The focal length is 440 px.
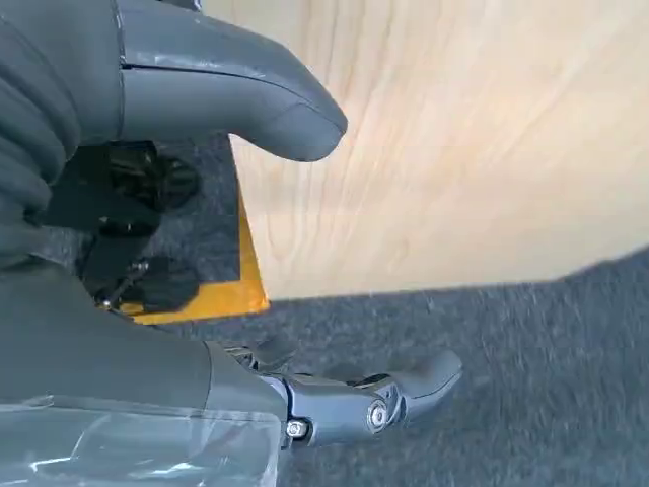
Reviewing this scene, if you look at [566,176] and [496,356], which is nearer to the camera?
[566,176]

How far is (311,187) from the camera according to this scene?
1.242ft

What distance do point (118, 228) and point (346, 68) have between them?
0.304 meters

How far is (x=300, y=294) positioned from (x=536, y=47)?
1.962 feet

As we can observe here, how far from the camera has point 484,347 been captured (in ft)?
2.596

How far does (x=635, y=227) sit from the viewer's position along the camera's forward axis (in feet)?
1.783

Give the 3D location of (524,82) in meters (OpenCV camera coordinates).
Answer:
(0.121, -0.097, 0.259)

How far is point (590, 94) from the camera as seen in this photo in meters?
0.274

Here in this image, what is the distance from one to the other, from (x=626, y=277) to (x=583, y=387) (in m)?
0.239

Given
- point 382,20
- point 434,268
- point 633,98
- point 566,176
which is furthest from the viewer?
point 434,268

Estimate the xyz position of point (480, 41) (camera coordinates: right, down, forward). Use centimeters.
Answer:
(8.2, -10.6, 22.6)

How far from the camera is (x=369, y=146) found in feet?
1.053

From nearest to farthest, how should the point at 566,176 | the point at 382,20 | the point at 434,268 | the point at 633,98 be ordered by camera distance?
the point at 382,20, the point at 633,98, the point at 566,176, the point at 434,268

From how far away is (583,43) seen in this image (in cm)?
23.0

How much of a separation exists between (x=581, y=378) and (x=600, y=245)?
307 millimetres

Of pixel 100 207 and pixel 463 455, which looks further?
pixel 463 455

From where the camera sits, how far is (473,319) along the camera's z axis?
80.6cm

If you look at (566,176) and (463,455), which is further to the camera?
(463,455)

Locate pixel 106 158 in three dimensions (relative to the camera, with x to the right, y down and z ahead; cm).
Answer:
(-18.2, -7.1, 37.7)

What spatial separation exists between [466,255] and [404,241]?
135 mm

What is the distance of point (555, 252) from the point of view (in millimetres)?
632

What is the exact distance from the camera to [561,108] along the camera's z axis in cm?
28.5

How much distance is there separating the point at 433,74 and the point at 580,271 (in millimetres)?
745
